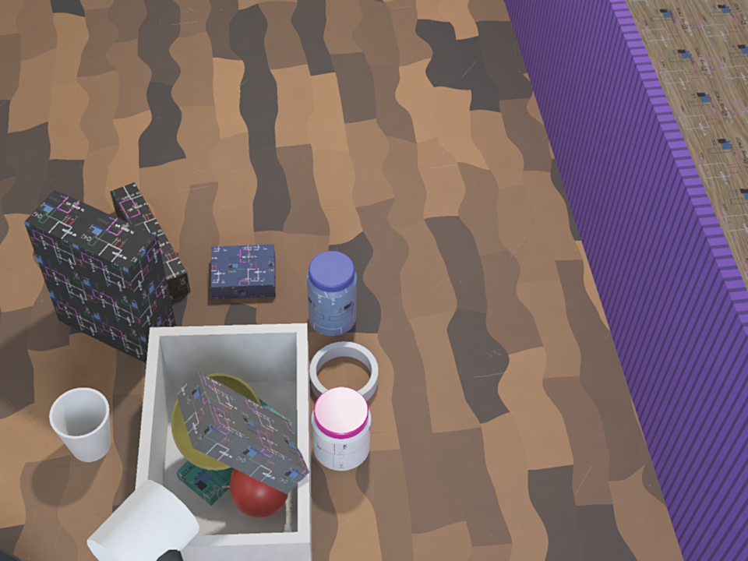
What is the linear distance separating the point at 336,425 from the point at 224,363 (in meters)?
0.196

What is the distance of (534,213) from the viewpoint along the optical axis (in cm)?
171.7

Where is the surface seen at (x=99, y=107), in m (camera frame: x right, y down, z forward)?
(-0.450, -0.283, 1.837)

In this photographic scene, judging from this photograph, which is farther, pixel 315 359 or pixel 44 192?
pixel 44 192

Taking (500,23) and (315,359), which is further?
(500,23)

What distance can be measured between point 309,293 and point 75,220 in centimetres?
32.1

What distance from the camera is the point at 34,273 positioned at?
1.629m

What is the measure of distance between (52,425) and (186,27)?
0.849 meters

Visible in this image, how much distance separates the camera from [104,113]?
1829mm

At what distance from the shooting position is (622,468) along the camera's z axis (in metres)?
1.456

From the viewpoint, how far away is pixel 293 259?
1.655 meters

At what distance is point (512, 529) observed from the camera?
140.2 cm

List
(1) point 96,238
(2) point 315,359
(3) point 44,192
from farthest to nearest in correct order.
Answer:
(3) point 44,192 → (2) point 315,359 → (1) point 96,238

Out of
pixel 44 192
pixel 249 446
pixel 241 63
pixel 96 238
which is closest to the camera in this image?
pixel 249 446

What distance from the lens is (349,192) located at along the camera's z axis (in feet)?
5.694

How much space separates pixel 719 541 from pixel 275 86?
1.034 meters

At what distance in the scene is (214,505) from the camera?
141.0 centimetres

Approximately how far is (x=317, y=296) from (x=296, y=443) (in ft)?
0.787

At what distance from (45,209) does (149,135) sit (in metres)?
0.413

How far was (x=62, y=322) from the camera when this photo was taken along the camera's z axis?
1574mm

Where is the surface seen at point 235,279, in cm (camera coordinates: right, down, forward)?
(-19.6, -0.2, 159.2)

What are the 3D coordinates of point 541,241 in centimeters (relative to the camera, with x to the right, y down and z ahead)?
(25.1, -5.9, 168.5)
